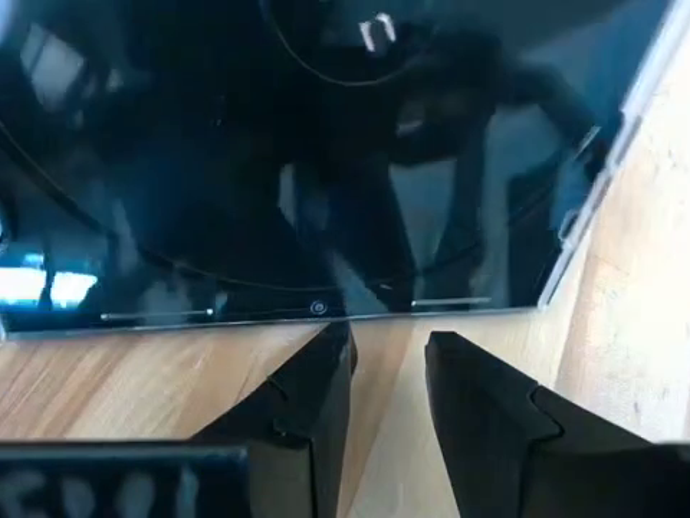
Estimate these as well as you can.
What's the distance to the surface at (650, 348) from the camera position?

approx. 4.8 inches

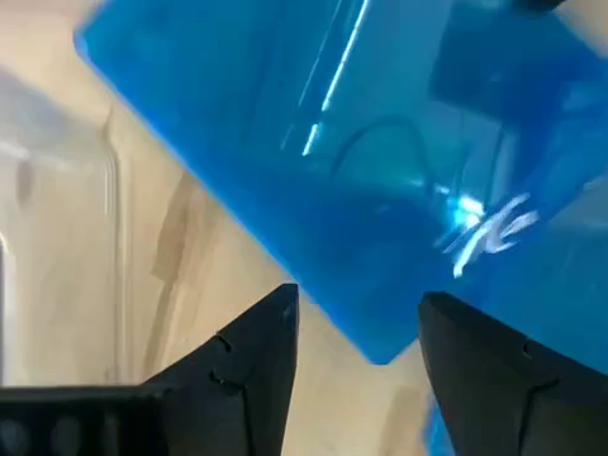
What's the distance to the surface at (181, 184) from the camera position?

approx. 7.3 inches

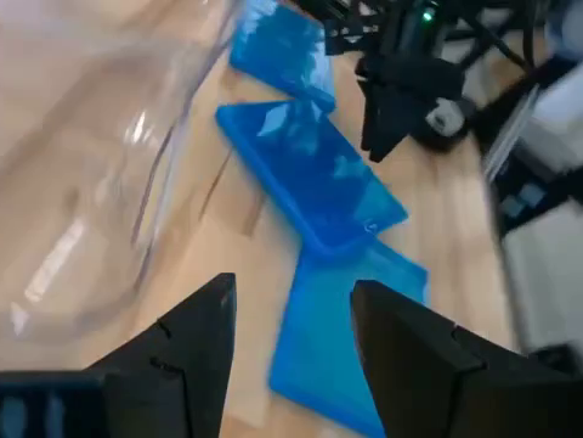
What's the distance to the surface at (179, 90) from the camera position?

approx. 14.5 inches

